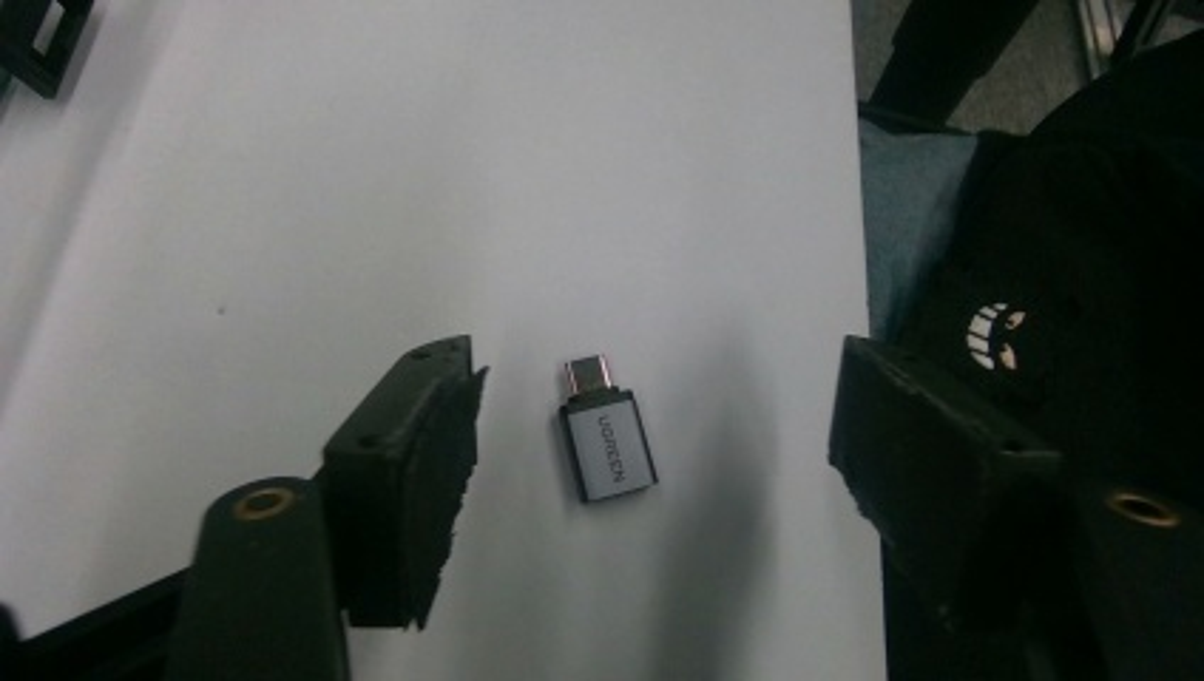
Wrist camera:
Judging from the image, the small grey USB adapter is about three centimetres long.
